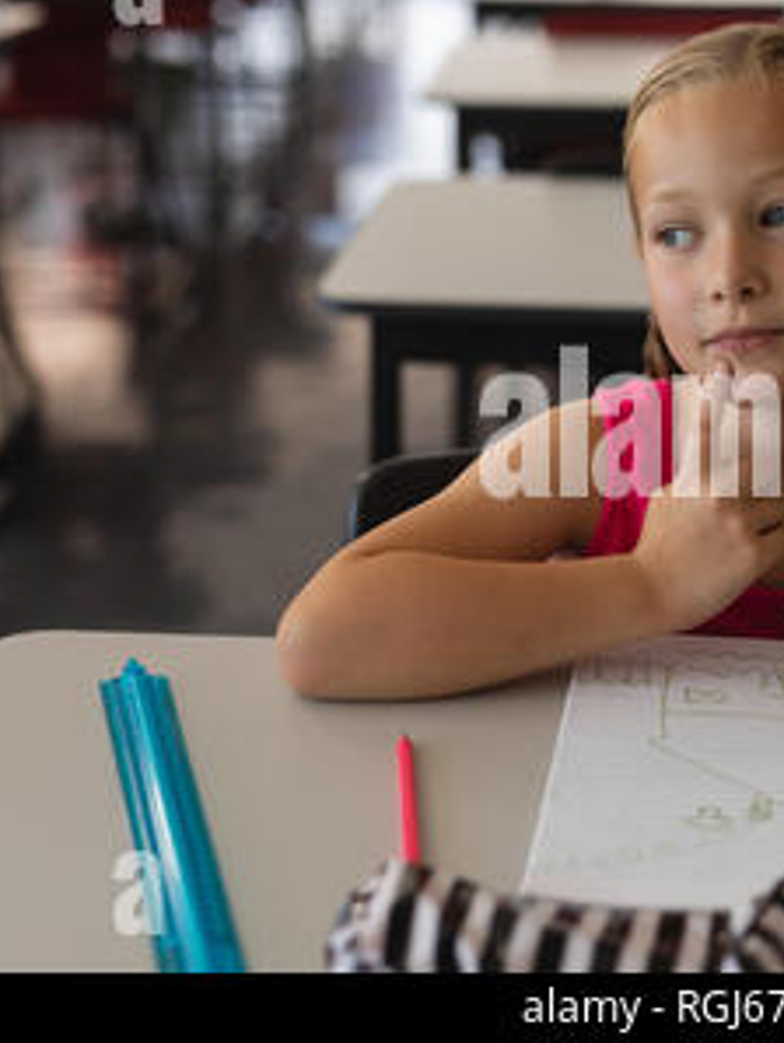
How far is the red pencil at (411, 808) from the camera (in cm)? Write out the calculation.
Edges: (406, 735), (411, 864)
Actual span across the line of sight: about 6.4 cm
Apparent span = sqrt((411 - 406)^2 + (864 - 735)^2) = 129 px
Focal length: about 1850 px
Depth = focal length * actual span / apparent span = 1850 * 6.4 / 129 = 91.8 cm
